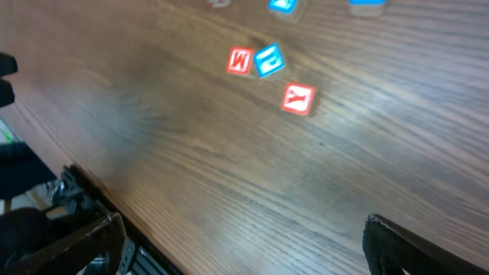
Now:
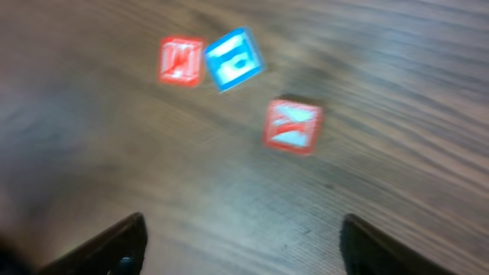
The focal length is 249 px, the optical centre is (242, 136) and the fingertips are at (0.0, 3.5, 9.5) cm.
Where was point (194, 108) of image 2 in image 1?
[242, 92]
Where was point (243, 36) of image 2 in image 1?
[274, 47]
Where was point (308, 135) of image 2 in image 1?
[306, 104]
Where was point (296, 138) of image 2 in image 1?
[299, 105]
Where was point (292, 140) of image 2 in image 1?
[297, 106]
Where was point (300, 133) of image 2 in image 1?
[302, 102]
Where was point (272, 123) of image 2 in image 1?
[286, 96]
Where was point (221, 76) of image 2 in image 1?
[261, 69]
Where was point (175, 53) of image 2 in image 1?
[237, 56]
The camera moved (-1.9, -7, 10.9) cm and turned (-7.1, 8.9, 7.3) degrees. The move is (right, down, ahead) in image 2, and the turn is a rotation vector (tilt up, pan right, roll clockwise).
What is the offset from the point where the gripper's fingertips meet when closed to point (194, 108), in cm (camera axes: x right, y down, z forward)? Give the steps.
Same point in image 1: (242, 92)
Lens distortion: small
Without the rotation = (242, 92) rotated by (7.1, -8.9, -7.3) degrees = (195, 61)
Parallax in y = 61 − 108 = -47 px
Pixels from centre = 61 − 136 = -75 px
Depth = (focal length × move down − pixels from centre × move ahead) ÷ parallax = (249 × (-7) − (-75) × 10.9) ÷ (-47) = (-1743 − (-817.5)) ÷ (-47) = -925.5 ÷ (-47) = 19.7 cm
Right of the camera = (x − centre x) × depth ÷ focal length = (194 − 242) × 19.7 ÷ 249 = -3.8 cm
Down from the camera = (y − centre y) × depth ÷ focal length = (108 − 136) × 19.7 ÷ 249 = -2.2 cm
From the fingertips = (right, down, depth) − fingertips = (-3.8, -2.2, 19.7) − (0.0, 3.5, 9.5) = (-3.8, -5.7, 10.2) cm
Is that point where the fingertips would close? no
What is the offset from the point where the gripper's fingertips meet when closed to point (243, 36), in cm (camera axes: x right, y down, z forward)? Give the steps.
Same point in image 1: (274, 47)
Lens distortion: small
Without the rotation = (274, 47) rotated by (7.1, -8.9, -7.3) degrees = (222, 10)
Parallax in y = 10 − 36 = -26 px
Pixels from centre = 10 − 136 = -126 px
Depth = (focal length × move down − pixels from centre × move ahead) ÷ parallax = (249 × (-7) − (-126) × 10.9) ÷ (-26) = (-1743 − (-1373.4)) ÷ (-26) = -369.6 ÷ (-26) = 14.2 cm
Right of the camera = (x − centre x) × depth ÷ focal length = (243 − 242) × 14.2 ÷ 249 = 0.1 cm
Down from the camera = (y − centre y) × depth ÷ focal length = (36 − 136) × 14.2 ÷ 249 = -5.7 cm
From the fingertips = (right, down, depth) − fingertips = (0.1, -5.7, 14.2) − (0.0, 3.5, 9.5) = (0.1, -9.2, 4.7) cm
Is that point where the fingertips would close? no
